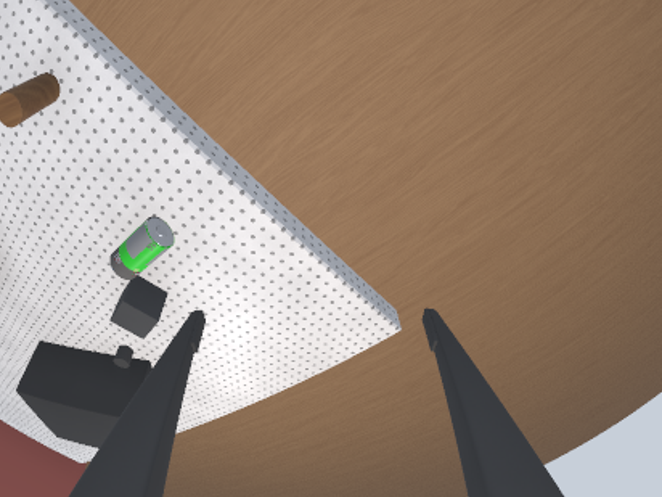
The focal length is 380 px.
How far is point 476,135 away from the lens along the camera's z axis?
2.958ft

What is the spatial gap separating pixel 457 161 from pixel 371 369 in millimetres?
922

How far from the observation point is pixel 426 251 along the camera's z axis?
1.126m

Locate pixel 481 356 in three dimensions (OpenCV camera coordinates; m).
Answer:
(0.663, 0.484, 1.538)

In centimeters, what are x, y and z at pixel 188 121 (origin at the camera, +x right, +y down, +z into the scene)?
(-9.6, -8.4, 23.1)

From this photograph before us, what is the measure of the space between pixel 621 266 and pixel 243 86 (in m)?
1.624

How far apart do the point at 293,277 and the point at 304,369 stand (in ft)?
0.425

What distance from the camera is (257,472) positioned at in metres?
2.249

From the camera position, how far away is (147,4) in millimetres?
627

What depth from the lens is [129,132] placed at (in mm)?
209

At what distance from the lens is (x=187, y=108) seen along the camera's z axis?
0.793 metres

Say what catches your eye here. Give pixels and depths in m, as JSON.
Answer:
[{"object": "battery", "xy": [142, 248], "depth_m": 0.235}, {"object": "block", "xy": [138, 306], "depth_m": 0.264}, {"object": "cylinder", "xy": [26, 98], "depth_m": 0.150}, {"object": "cap", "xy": [122, 356], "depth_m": 0.328}, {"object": "box", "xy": [79, 391], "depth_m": 0.303}]

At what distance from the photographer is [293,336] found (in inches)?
13.41

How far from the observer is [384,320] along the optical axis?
0.337m

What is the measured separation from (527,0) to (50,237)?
101.6 centimetres
